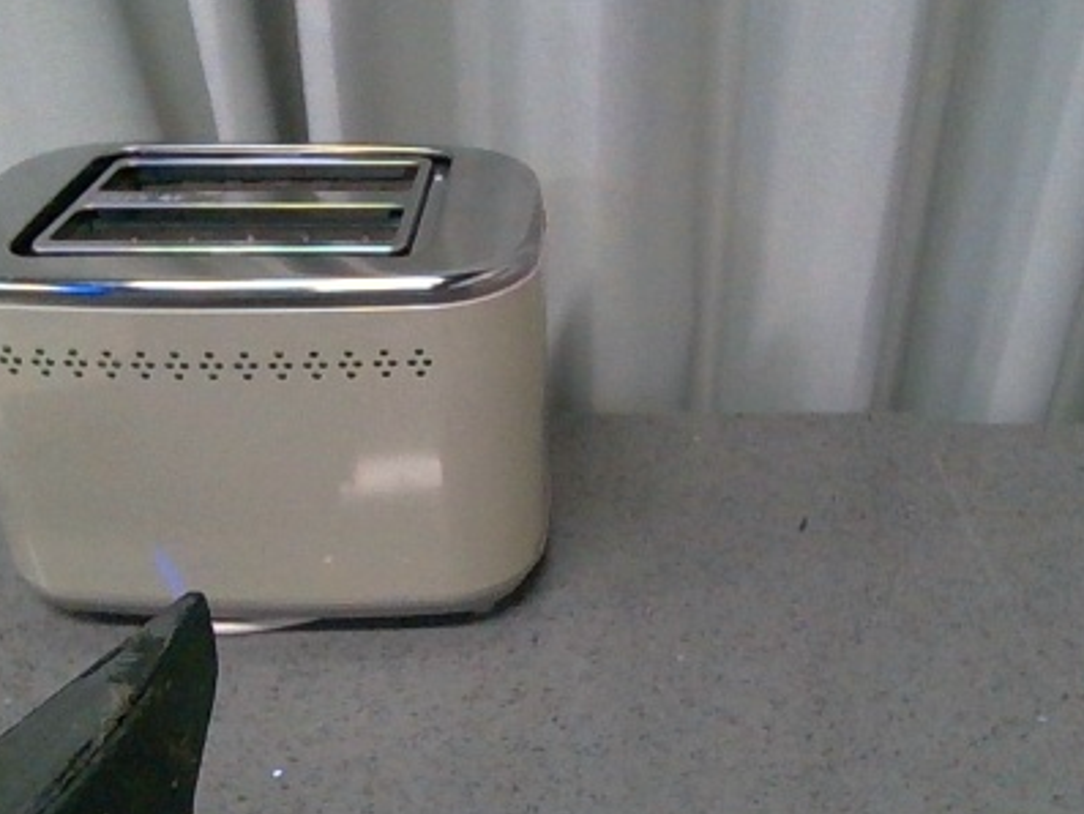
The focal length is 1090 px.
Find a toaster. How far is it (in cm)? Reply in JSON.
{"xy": [249, 378], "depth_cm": 42.3}
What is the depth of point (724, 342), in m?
0.68
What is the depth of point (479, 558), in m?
0.48
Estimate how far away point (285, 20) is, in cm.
58.6
